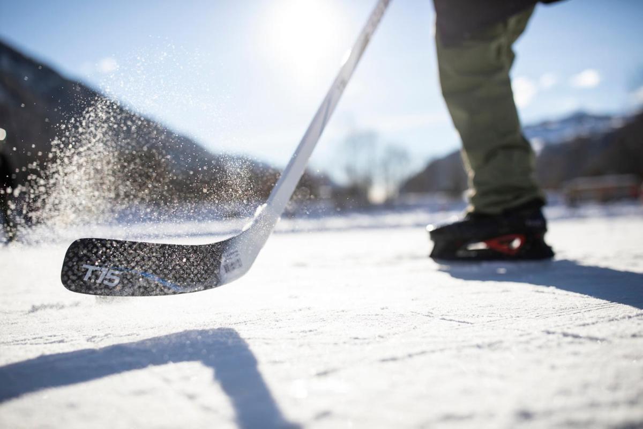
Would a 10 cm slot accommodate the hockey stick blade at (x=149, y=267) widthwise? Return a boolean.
true
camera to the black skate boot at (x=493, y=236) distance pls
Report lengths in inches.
49.1 in
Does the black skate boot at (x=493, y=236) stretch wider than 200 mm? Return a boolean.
false
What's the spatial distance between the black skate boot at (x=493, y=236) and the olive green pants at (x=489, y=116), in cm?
30.4 cm
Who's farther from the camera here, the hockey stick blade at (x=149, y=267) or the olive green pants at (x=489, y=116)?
the olive green pants
